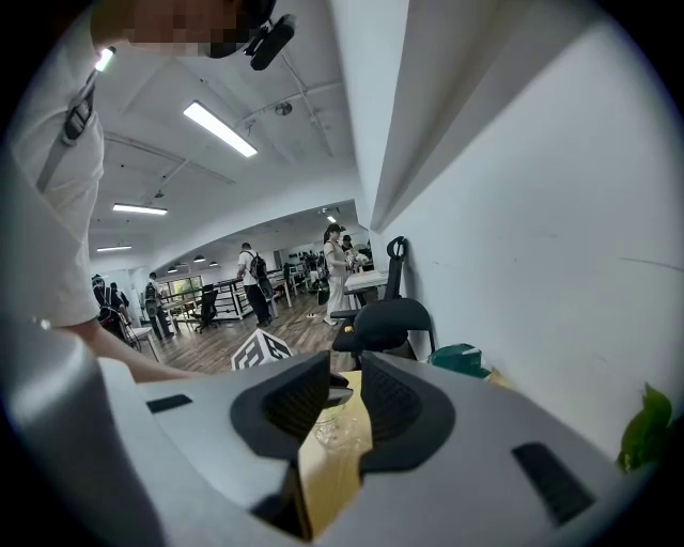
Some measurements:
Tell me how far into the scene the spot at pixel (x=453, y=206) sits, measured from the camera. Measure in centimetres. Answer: approximately 46.8 centimetres
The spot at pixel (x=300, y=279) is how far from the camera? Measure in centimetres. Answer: approximately 517.7 centimetres
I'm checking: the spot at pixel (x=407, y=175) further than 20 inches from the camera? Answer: yes
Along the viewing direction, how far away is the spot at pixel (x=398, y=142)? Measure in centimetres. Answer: approximately 50.5 centimetres
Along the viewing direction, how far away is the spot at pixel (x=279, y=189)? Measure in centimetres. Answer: approximately 317.0 centimetres
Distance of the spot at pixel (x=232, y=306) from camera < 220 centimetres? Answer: no
